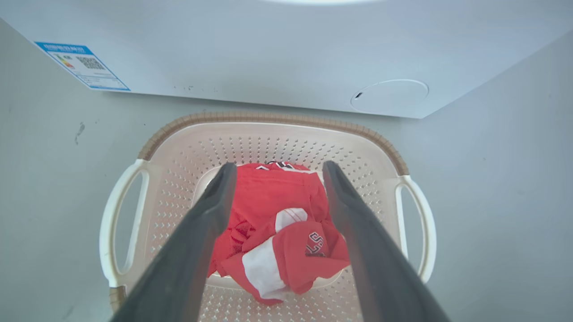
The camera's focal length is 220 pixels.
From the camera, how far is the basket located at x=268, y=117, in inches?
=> It's about 10.2 in away.
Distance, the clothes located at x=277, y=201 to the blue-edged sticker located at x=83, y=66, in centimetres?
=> 35.4 cm
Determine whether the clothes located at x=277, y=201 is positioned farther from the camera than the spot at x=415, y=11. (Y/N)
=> Y.
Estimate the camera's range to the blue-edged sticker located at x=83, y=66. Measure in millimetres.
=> Approximately 319 mm.
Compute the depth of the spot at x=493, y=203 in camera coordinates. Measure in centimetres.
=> Depth: 41.9 cm.
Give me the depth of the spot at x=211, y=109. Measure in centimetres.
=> Looks like 41.1 cm.
